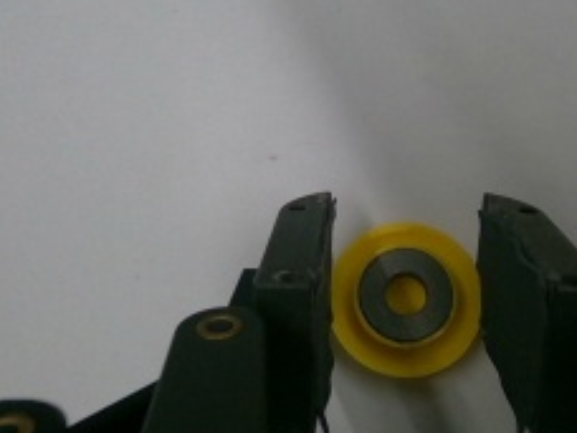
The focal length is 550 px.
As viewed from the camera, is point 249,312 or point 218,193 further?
point 218,193

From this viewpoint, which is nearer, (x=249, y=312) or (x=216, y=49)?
(x=249, y=312)

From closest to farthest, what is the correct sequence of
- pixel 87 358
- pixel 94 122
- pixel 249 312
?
pixel 249 312, pixel 87 358, pixel 94 122

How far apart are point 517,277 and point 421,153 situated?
0.052 metres

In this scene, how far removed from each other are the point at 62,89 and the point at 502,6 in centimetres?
11.2

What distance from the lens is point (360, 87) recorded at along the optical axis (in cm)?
12.9

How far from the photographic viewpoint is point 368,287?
0.086 m

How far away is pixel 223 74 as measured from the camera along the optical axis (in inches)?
5.33

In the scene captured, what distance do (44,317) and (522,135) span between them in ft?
0.360

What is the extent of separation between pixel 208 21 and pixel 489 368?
4.18 inches

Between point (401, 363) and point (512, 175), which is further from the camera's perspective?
point (512, 175)

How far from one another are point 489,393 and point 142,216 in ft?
0.264

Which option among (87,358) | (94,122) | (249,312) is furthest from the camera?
(94,122)

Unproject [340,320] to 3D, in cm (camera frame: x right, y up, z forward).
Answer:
(0.8, -1.6, 8.6)

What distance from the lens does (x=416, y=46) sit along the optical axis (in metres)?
0.132

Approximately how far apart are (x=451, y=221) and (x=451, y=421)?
0.130 ft

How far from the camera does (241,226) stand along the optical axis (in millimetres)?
120

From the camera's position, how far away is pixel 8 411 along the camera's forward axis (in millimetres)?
62

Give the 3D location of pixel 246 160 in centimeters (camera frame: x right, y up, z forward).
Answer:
(-0.9, 1.3, 12.6)

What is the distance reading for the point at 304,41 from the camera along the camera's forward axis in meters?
0.136

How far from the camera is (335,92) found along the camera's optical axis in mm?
130

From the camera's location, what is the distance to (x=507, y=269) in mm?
77

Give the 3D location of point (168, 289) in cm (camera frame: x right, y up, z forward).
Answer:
(-2.4, -1.5, 11.7)
